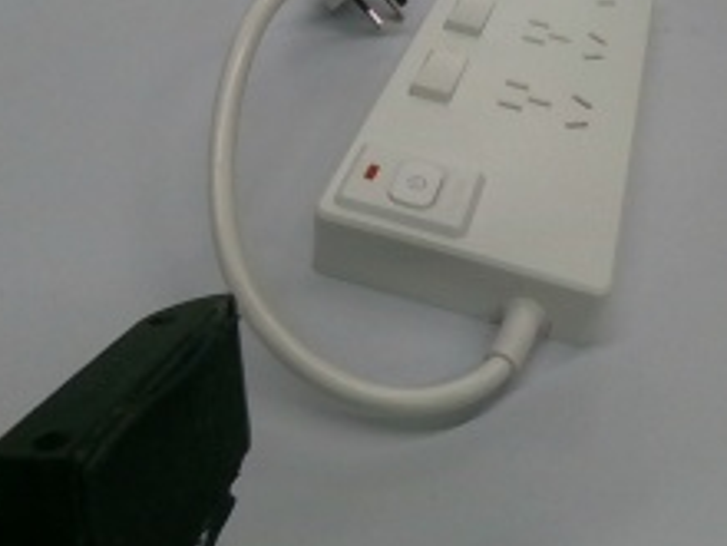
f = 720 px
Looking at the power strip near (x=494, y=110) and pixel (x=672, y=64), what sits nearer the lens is the power strip near (x=494, y=110).
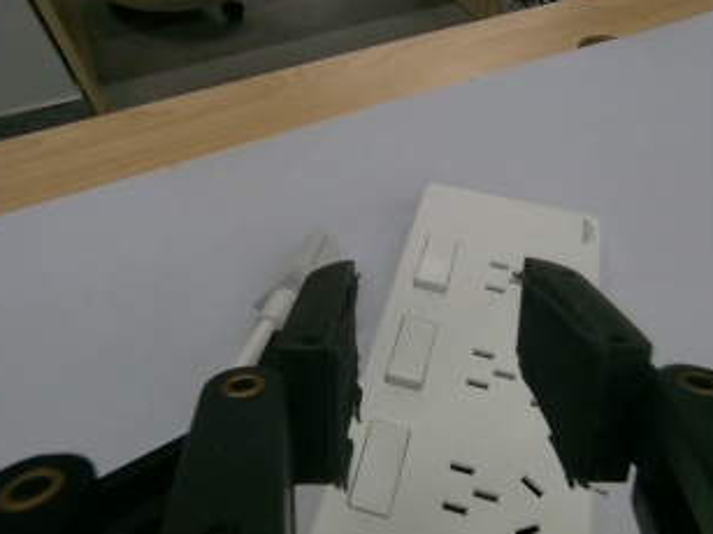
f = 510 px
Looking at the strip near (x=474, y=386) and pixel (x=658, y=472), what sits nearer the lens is pixel (x=658, y=472).
